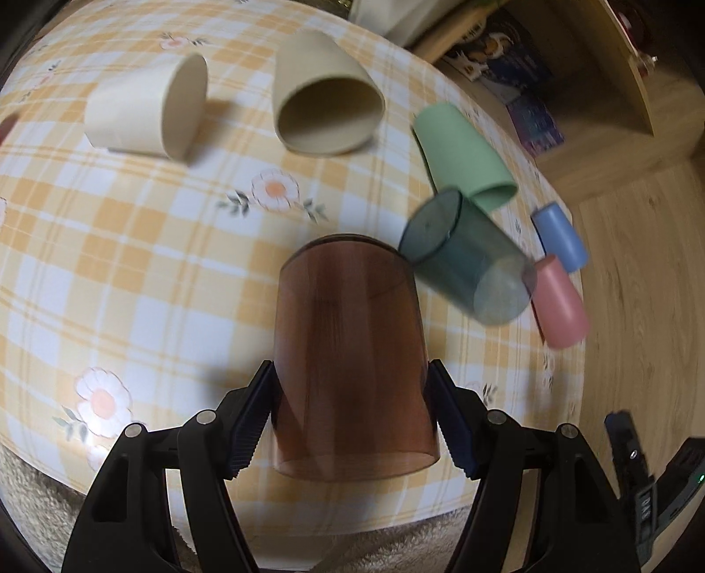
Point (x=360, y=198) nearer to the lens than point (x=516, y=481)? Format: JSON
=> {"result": false}
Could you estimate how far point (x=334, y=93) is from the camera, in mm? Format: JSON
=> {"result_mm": 165}
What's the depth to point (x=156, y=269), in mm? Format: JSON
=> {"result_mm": 118}
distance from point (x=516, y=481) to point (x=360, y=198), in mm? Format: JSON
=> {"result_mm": 189}
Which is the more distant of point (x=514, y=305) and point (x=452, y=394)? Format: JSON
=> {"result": "point (x=514, y=305)"}
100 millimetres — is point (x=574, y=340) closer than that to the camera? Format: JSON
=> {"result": false}
